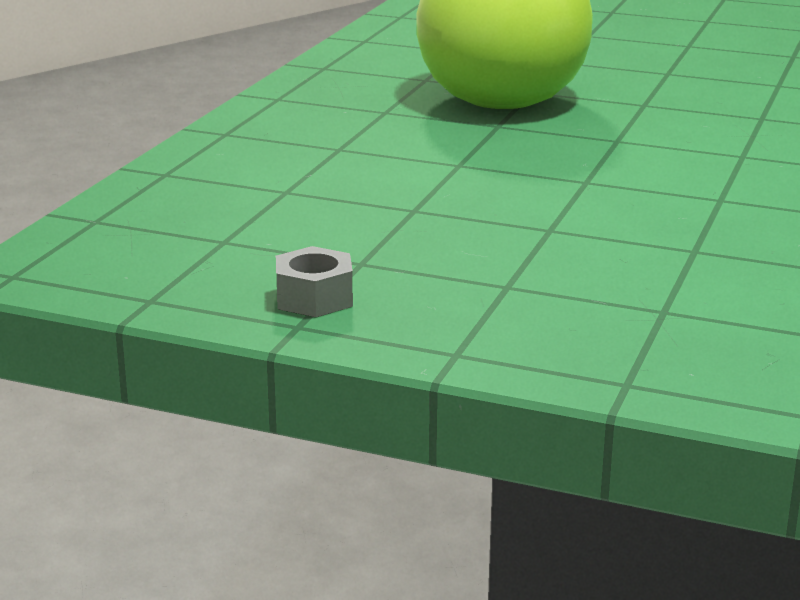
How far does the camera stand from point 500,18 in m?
0.658

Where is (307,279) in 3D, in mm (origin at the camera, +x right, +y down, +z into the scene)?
(-31, -7, 496)

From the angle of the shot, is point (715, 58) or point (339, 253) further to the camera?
point (715, 58)

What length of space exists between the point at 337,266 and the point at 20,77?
109.94 inches

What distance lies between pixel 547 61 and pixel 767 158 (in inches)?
4.18

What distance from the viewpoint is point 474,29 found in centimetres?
66.2

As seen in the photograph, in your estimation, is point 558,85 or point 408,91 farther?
point 408,91

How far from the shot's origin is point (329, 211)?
588 mm

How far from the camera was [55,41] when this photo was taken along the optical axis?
3182mm

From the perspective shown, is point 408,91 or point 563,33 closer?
point 563,33

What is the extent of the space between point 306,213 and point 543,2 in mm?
159

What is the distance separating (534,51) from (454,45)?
3.6cm

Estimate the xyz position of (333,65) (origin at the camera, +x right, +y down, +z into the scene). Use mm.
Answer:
(-34, -121, 770)

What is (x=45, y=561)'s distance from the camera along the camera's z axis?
1574mm

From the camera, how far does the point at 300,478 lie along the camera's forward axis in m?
1.723

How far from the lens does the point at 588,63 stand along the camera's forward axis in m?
0.775

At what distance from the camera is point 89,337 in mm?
500
